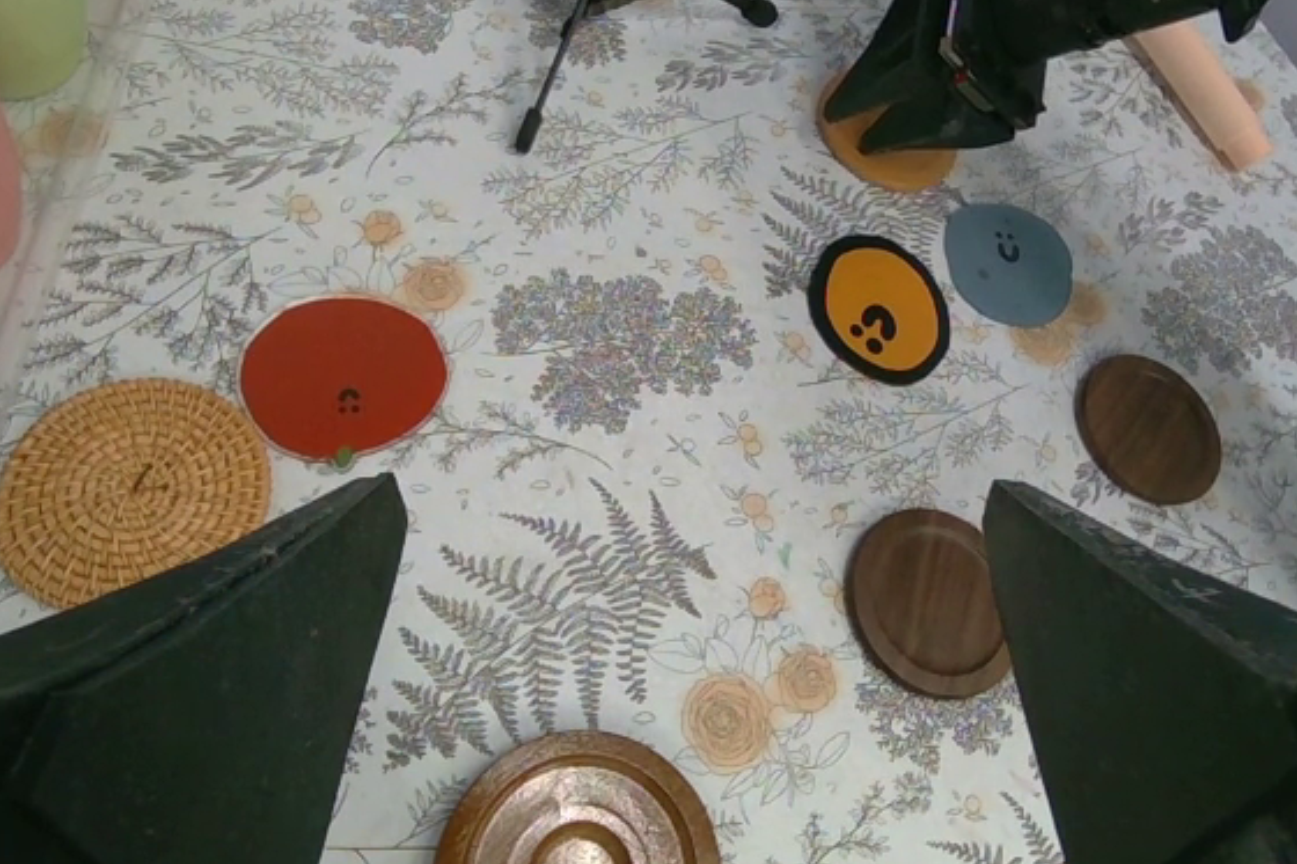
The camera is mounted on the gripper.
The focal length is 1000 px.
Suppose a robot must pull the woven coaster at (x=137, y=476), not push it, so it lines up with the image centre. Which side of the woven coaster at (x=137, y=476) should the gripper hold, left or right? right
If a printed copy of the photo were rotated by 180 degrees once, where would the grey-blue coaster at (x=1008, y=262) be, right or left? left
